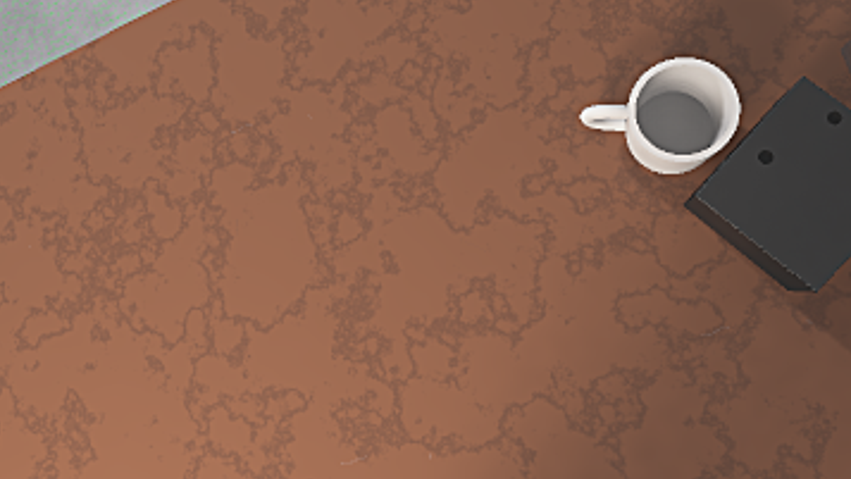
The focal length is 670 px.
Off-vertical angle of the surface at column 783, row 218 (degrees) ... 90
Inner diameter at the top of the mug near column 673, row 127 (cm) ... 6.3
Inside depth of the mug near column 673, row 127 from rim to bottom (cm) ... 6.1
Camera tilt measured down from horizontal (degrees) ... 76
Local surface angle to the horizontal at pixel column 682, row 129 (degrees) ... 0
